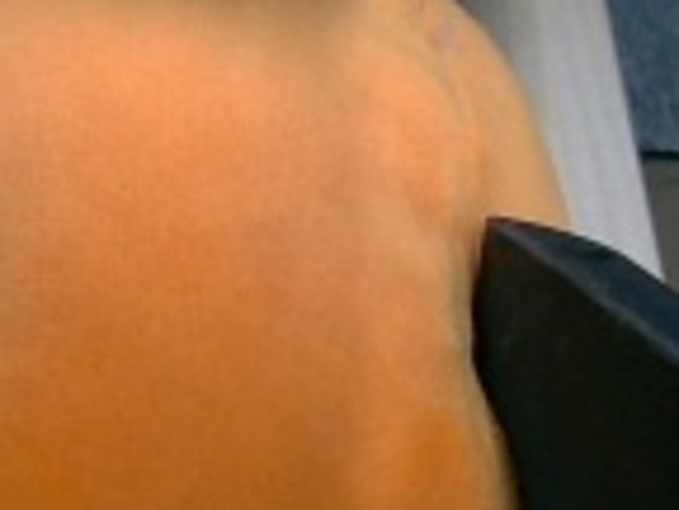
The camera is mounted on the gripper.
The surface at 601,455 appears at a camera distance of 3.1 inches.
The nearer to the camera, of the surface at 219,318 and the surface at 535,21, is the surface at 219,318.
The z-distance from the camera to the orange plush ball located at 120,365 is 3.0 inches.
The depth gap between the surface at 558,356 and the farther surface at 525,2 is 6.5 inches.
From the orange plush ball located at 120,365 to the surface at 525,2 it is 7.6 inches.
